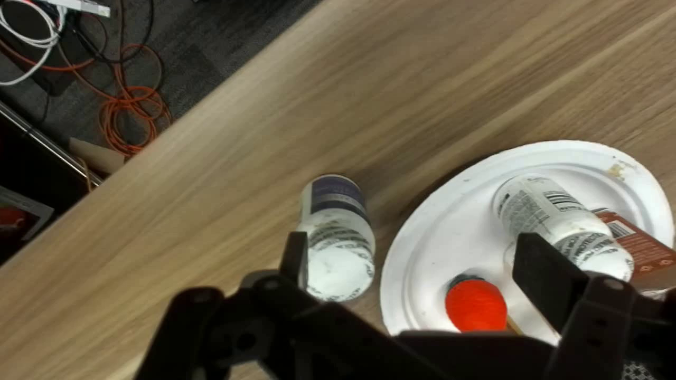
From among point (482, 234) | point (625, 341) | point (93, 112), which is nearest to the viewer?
point (625, 341)

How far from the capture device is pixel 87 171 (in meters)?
1.30

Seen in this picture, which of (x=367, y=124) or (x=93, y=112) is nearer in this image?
(x=367, y=124)

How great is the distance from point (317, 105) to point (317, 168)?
4.3 centimetres

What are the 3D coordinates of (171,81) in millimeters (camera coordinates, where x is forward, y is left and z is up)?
(1265, 549, 362)

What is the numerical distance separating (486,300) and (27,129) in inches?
57.23

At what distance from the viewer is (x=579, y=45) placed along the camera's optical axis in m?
0.24

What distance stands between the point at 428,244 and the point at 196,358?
0.23 metres

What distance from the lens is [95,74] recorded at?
4.067 feet

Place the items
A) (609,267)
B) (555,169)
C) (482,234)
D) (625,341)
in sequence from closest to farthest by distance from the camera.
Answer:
(625,341) → (609,267) → (555,169) → (482,234)

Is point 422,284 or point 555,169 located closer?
point 555,169

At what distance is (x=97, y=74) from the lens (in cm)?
124.0

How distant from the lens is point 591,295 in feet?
0.35

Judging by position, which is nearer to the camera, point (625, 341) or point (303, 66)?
point (625, 341)

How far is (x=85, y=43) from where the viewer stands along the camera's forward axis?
120.0 cm

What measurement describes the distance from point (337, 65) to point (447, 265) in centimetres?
17.2

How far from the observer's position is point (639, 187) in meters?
0.26

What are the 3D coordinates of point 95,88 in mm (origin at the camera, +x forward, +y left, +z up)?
(1259, 793, 336)

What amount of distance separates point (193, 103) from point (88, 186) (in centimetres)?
44.5

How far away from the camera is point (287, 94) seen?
0.800 feet

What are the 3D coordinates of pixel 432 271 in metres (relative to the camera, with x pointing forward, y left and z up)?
(0.303, -0.072, -0.062)

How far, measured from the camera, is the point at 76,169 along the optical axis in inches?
49.92

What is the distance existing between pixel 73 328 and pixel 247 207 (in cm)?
18.2
